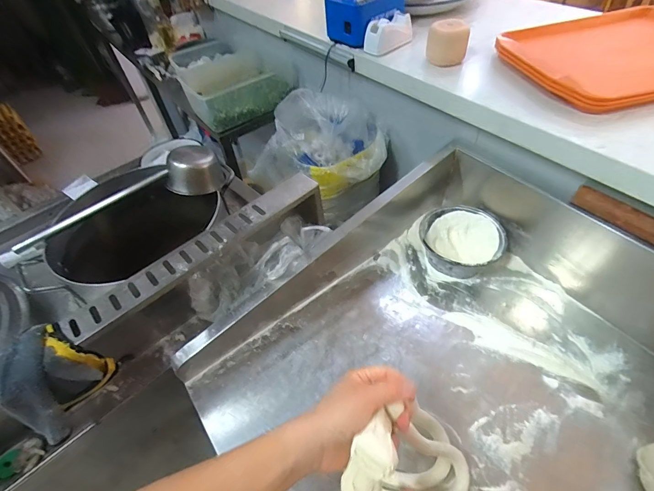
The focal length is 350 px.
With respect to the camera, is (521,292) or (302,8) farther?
(302,8)

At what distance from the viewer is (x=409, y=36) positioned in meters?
0.831

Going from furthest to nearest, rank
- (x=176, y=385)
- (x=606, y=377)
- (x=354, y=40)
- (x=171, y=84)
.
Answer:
(x=171, y=84), (x=354, y=40), (x=176, y=385), (x=606, y=377)

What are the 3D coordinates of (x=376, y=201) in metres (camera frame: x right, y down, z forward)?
(0.097, -0.086, 0.687)

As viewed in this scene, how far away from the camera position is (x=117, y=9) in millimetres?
1712

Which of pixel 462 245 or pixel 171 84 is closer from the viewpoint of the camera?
pixel 462 245

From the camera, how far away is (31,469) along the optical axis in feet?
1.787

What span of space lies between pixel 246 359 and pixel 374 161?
54.4cm

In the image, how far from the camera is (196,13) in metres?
1.485

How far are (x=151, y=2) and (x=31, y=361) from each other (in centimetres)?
162.7

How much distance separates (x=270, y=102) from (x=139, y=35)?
48.94 inches

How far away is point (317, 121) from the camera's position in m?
0.797

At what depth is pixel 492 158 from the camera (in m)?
0.703

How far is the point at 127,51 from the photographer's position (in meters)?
1.799

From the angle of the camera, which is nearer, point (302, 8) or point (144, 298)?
point (144, 298)

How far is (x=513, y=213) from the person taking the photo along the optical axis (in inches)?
32.84

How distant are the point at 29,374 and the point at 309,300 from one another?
1.458 feet

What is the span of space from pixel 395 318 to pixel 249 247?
0.320 metres

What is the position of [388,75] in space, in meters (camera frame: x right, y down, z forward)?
(0.143, -0.392, 0.805)

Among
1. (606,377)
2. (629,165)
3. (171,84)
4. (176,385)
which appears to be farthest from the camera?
(171,84)

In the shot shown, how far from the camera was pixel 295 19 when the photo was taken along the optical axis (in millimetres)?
1521

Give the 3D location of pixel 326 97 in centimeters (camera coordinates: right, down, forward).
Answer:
(-0.1, -33.2, 78.1)

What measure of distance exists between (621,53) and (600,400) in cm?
67.4
